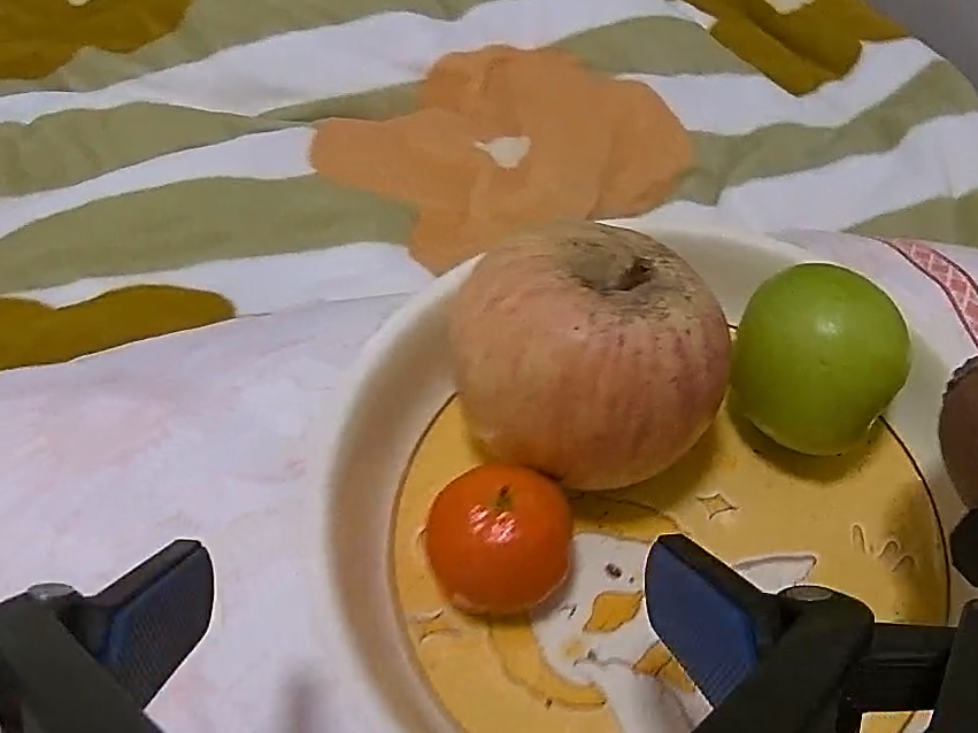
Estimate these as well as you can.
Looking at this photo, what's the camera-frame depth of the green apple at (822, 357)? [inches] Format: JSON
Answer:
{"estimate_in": 8.4}
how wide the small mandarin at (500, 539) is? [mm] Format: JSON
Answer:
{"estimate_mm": 36}
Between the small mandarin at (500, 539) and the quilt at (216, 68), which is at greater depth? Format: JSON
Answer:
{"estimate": "quilt"}
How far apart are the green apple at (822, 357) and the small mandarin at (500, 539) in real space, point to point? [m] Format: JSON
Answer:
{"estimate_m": 0.099}
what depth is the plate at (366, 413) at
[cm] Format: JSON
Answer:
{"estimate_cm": 22.7}
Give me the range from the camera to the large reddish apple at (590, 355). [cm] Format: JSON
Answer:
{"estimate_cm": 19.2}
